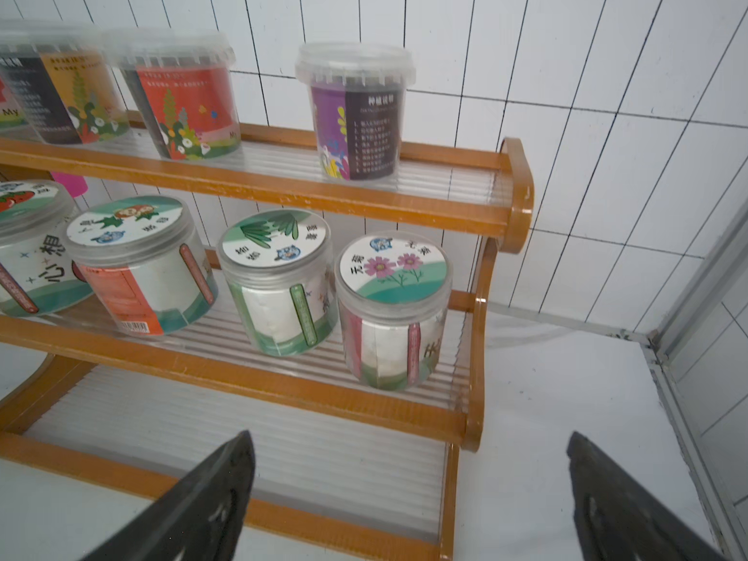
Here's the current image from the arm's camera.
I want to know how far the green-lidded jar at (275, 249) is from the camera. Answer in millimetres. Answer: 238mm
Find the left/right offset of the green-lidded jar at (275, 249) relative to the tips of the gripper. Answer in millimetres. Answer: left 100mm
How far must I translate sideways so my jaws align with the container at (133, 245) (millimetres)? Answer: left 203mm
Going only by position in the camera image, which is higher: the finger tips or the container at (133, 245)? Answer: the container at (133, 245)
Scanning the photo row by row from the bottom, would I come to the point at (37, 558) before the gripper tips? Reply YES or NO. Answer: YES
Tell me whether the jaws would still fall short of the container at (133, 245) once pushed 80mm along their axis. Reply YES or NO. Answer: YES
